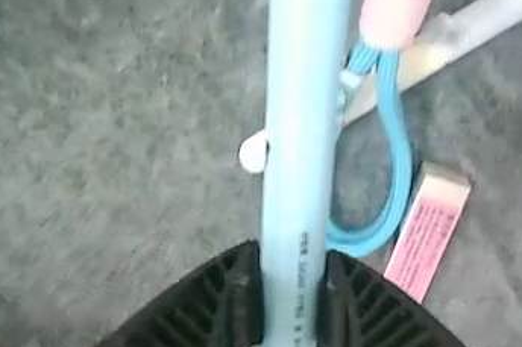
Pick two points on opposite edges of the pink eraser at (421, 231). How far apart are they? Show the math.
True span ≈ 1.6 cm
Edge pixels: (404, 225), (448, 241)
Span in the image = sqrt((448 - 404)^2 + (241 - 225)^2) = 47 px
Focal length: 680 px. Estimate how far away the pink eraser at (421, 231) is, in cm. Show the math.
Depth = focal length * true span / span in the image = 680 * 1.6 / 47 = 23.1 cm
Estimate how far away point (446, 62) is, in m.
0.213
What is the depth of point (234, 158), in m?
0.230
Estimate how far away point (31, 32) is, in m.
0.213
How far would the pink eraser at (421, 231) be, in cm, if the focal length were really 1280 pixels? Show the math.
Depth = focal length * true span / span in the image = 1280 * 1.6 / 47 = 43.6 cm
